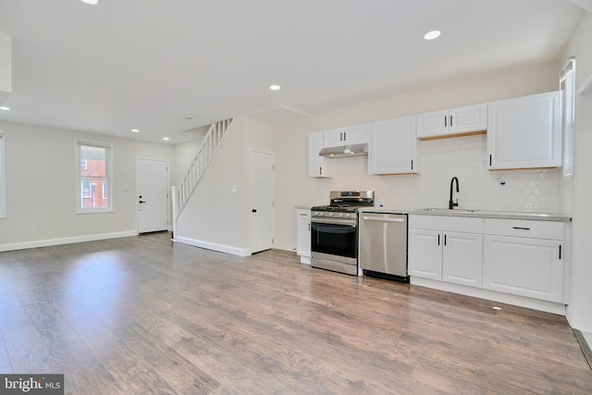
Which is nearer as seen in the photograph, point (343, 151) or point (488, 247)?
point (488, 247)

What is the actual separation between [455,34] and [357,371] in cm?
297

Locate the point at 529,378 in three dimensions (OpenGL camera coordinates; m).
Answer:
(1.52, -1.18, -1.78)

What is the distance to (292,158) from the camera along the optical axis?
18.0ft

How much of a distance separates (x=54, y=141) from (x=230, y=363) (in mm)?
6875

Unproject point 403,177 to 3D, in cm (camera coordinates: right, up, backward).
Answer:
(162, 31, -412)

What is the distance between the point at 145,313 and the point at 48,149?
558 centimetres

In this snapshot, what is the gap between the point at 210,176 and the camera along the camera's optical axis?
5.73m

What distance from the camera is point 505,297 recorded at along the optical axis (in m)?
2.95

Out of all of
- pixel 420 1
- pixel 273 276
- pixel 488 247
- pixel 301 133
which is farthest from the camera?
pixel 301 133

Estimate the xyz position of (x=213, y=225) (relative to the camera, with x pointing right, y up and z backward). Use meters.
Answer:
(-1.72, -0.58, -5.69)

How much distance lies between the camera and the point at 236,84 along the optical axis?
369cm

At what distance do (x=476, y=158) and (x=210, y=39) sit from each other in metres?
3.43

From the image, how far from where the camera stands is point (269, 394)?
166 cm

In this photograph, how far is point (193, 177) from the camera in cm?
625

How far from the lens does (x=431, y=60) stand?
303 cm

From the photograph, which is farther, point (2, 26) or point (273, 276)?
point (273, 276)

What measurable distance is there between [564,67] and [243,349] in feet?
13.2

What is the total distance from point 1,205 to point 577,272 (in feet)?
29.4

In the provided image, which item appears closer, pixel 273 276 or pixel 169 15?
pixel 169 15

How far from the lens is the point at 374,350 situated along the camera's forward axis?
210cm

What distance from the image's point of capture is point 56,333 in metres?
2.36

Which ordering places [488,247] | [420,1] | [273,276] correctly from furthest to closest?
[273,276] → [488,247] → [420,1]
